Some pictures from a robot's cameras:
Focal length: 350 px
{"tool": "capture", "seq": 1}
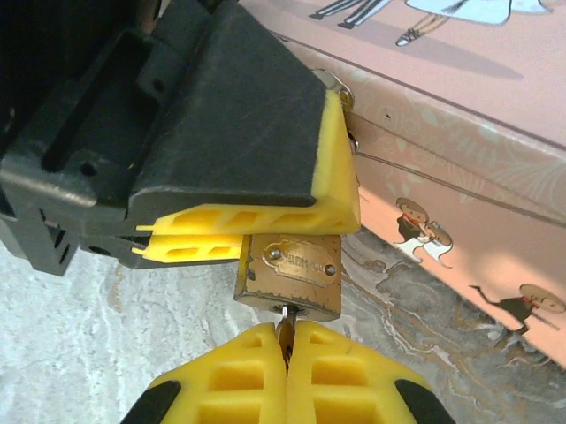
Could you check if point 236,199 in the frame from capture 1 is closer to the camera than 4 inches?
yes
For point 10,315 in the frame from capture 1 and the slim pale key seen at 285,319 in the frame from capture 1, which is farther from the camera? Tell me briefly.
Point 10,315 in the frame from capture 1, it's more distant.
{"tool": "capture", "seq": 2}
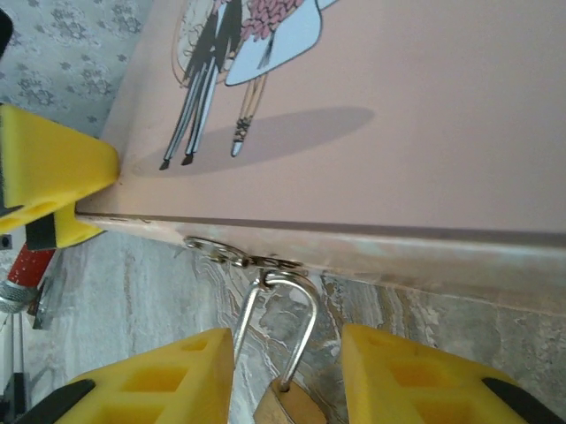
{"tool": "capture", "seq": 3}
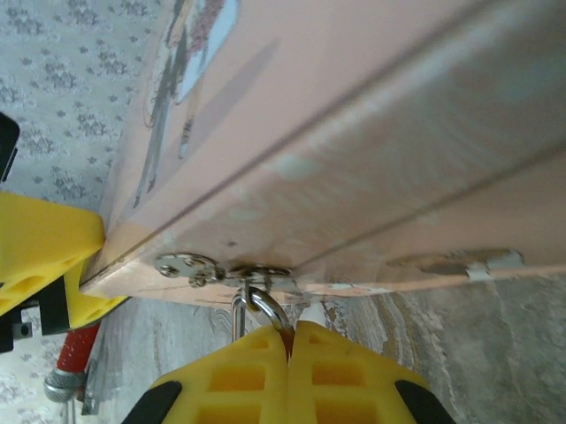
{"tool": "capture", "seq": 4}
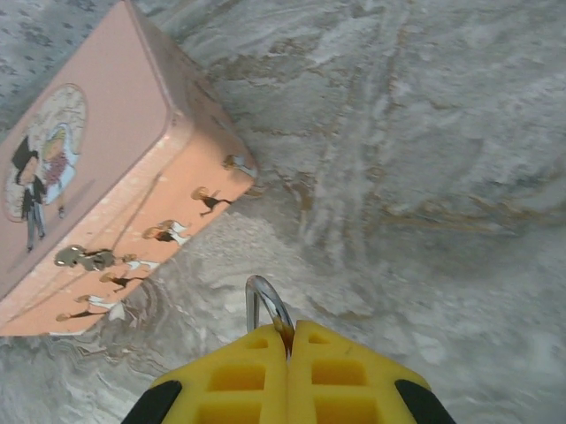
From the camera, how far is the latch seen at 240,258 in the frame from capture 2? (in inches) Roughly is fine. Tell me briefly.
Looks like 4 inches.
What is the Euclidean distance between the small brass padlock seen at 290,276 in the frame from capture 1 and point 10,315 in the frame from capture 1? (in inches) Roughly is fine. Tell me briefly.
Just about 7 inches.
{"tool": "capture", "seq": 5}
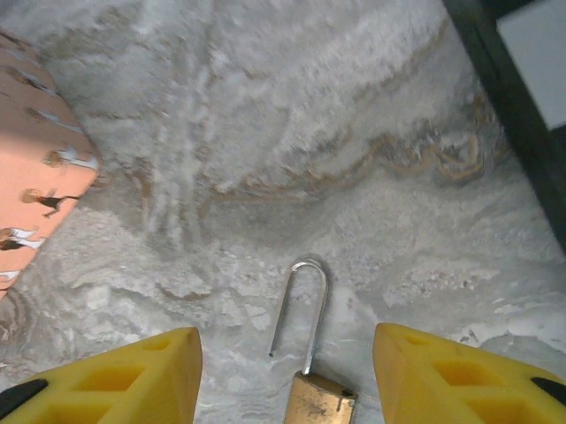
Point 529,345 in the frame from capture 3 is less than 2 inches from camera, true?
no
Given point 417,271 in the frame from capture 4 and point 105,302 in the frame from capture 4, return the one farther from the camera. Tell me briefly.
Point 105,302 in the frame from capture 4 is more distant.
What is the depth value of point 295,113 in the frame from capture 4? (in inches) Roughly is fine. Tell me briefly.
10 inches, roughly.
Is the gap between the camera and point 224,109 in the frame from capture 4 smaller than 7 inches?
no
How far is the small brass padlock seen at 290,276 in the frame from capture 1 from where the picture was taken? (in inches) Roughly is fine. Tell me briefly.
Estimated at 4 inches.
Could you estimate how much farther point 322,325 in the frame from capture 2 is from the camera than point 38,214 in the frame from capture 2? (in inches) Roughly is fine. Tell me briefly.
Around 1 inch, I think.
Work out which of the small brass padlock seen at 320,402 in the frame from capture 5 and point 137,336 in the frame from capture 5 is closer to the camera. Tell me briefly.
Closer: the small brass padlock seen at 320,402 in the frame from capture 5
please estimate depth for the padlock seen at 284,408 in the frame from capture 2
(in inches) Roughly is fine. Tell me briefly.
Estimated at 5 inches.
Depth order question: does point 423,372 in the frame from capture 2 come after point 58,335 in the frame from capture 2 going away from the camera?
no
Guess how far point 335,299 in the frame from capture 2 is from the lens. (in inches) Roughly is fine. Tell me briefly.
Around 6 inches.
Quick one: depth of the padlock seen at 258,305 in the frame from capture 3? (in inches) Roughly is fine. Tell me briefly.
It's 4 inches away.
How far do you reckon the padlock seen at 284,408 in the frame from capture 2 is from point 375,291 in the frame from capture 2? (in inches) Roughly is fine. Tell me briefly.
~2 inches
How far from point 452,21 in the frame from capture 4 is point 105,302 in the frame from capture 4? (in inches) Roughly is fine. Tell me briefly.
The distance is about 13 inches.
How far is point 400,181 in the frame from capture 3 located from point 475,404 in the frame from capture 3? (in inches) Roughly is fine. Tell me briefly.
Close to 3 inches.
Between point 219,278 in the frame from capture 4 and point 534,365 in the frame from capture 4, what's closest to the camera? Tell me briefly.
The nearer one is point 534,365 in the frame from capture 4.
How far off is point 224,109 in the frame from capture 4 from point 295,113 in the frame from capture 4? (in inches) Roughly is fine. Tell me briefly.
About 3 inches.
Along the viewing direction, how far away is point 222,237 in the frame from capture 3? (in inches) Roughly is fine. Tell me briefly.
It's 3 inches away.
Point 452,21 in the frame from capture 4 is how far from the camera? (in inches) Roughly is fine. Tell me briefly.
It's roughly 8 inches from the lens.
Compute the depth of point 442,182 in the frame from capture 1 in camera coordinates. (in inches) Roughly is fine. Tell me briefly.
Close to 4 inches.
